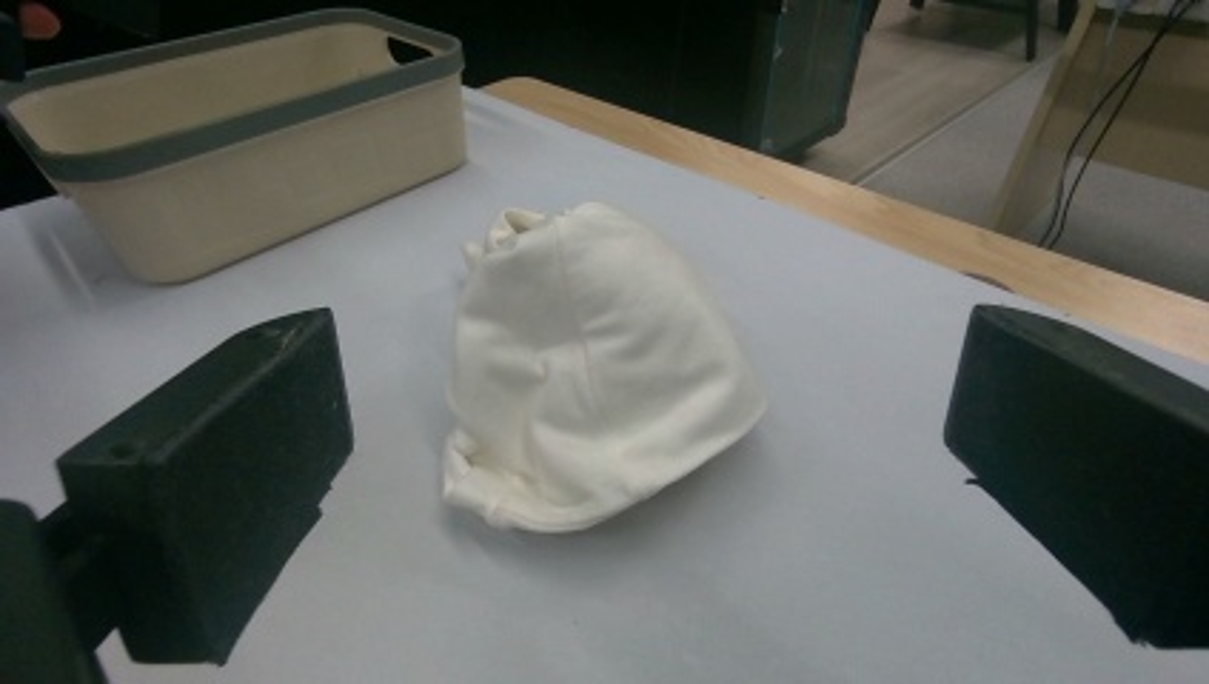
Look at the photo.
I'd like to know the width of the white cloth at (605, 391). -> 12.1 centimeters
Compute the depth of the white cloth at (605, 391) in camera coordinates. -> 23.9 centimeters
